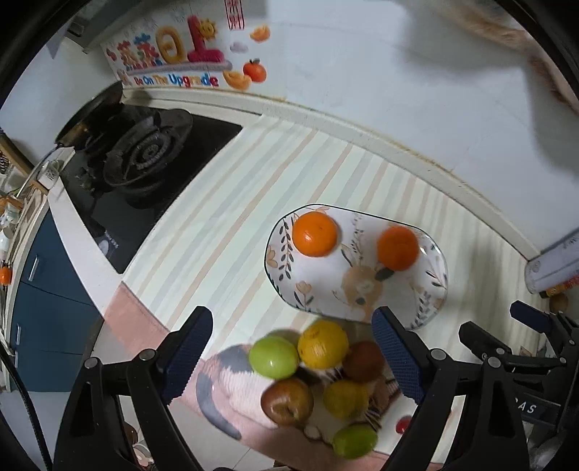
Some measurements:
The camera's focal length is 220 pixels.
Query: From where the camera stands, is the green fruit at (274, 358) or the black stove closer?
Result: the green fruit
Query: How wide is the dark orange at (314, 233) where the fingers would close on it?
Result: 2.3 inches
